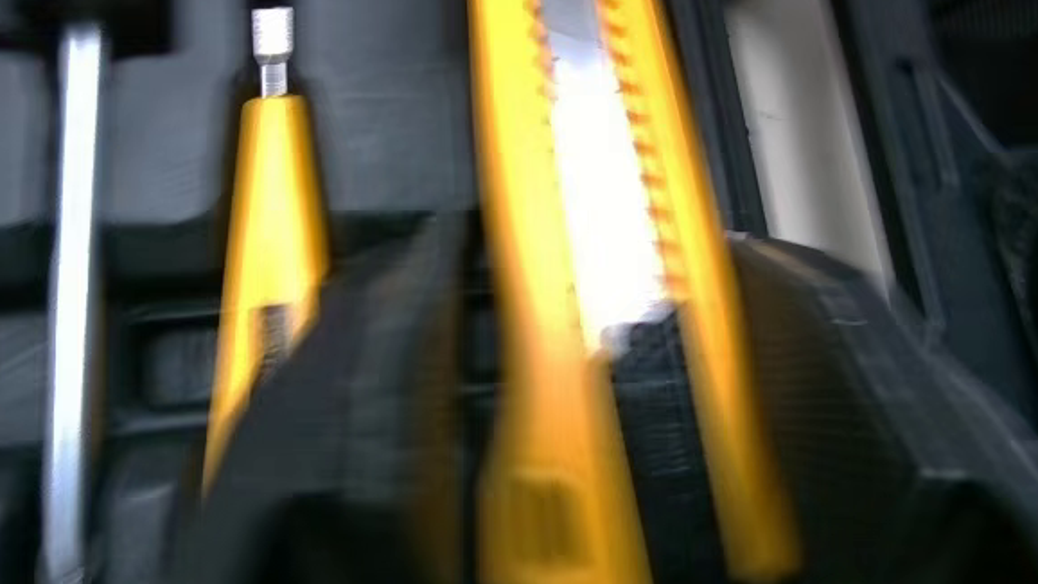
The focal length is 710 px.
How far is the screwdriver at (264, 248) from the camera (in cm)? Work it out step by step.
Actual size ≈ 1.4 cm
Opposite edges: (229, 245), (327, 255)
Size in pixels = √((327 − 229)² + (255 − 245)²) = 99 px
Depth = focal length × actual size / size in pixels = 710 × 1.4 / 99 = 10.0 cm
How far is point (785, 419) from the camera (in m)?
0.079
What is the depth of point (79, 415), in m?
0.088
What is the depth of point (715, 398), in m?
0.084
